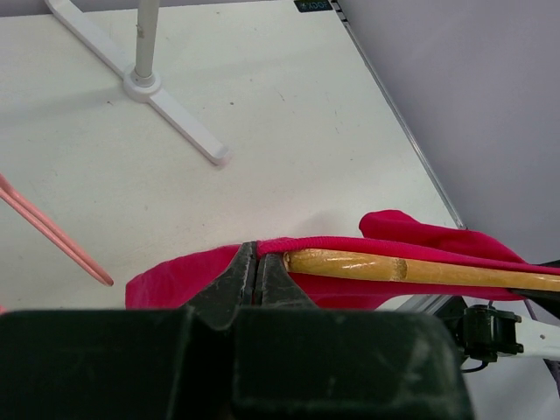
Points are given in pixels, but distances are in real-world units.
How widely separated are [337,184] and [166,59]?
389mm

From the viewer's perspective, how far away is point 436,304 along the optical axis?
27.48 inches

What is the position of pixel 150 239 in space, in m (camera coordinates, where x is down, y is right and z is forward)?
(0.038, -0.181, 0.504)

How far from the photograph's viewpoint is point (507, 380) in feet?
2.36

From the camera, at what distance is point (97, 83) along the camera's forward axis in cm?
53.7

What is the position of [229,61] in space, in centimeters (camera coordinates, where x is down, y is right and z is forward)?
(-29.1, -8.4, 65.7)

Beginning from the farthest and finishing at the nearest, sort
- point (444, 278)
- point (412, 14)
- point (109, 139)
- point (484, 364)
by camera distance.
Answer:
point (412, 14)
point (484, 364)
point (109, 139)
point (444, 278)

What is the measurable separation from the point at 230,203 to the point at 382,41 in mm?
595

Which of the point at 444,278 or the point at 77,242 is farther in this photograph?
the point at 77,242

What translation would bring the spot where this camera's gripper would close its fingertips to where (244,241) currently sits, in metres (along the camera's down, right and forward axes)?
(0.029, -0.042, 0.416)

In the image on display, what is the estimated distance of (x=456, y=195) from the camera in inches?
32.95

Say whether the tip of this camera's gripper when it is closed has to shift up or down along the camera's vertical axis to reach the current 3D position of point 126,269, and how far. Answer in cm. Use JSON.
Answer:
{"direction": "down", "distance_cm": 6.2}

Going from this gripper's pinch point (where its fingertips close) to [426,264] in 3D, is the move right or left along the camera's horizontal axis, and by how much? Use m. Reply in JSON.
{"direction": "right", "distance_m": 0.072}

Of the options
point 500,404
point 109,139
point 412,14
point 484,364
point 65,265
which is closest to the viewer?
point 65,265

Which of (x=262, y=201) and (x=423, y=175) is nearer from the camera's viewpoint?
(x=262, y=201)

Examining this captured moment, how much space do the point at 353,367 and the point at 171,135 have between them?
1.899 feet

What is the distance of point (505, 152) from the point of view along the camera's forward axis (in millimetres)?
720

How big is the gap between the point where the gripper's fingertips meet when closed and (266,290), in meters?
0.06

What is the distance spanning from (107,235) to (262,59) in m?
0.46

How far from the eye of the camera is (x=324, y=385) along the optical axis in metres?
0.03

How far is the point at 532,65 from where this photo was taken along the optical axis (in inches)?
24.89

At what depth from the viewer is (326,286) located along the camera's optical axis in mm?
150

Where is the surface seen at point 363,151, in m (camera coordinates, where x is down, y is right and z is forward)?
(-0.132, 0.193, 0.736)

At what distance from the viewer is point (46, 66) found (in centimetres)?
51.2

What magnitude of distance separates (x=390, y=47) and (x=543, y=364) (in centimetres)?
82.1

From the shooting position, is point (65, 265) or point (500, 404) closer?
point (65, 265)

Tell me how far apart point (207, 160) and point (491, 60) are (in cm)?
59.6
